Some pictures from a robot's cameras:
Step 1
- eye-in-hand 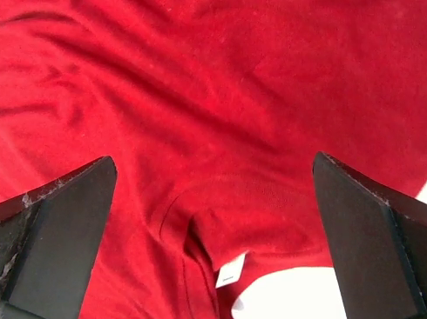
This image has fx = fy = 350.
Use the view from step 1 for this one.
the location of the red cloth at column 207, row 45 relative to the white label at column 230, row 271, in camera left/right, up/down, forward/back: 1.4 centimeters to the left, 15.4 centimeters up and 5.0 centimeters back
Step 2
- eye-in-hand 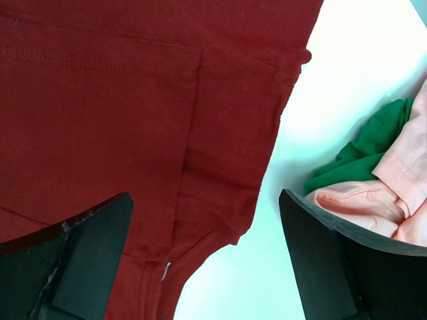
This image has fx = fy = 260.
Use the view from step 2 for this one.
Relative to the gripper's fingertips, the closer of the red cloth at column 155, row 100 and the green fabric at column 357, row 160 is the red cloth.
